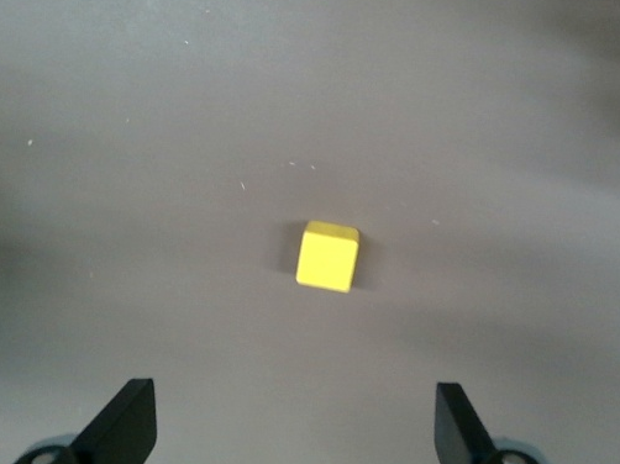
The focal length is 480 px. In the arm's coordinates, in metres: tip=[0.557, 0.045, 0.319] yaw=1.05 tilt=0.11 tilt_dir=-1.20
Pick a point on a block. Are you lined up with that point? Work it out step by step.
Block: pixel (330, 246)
Spot straight below the gripper: (339, 216)
Offset right in the image ~ -0.006 m
Offset up in the image ~ -0.018 m
Image right, in the arm's axes = (cos(yaw), sin(yaw)) = (cos(1.05), sin(1.05)) = (0.498, 0.867)
Image up, in the arm's axes = (-sin(yaw), cos(yaw)) = (-0.867, 0.498)
Move = offset right * image right + offset up * image up = -0.006 * (0.498, 0.867) + (-0.018) * (-0.867, 0.498) = (0.013, -0.014) m
Target = tip + move = (0.557, 0.045) + (0.013, -0.014) = (0.570, 0.031) m
Length of the move = sqrt(0.013**2 + (-0.014)**2) = 0.019 m
Lined up (within 0.02 m)? 0.019 < 0.02, so yes
